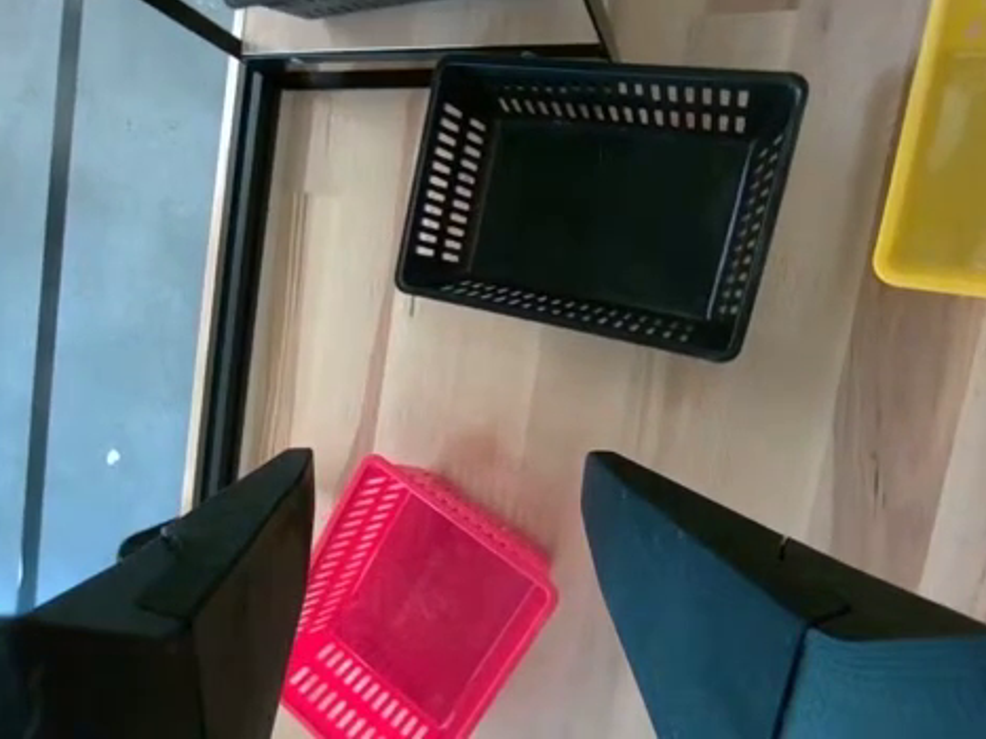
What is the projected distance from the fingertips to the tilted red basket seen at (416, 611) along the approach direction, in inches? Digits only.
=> 9.1
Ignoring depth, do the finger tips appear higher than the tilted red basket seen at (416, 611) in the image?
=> yes
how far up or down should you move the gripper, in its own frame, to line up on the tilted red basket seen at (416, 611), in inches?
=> down: 8.5
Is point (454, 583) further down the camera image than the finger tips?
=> yes
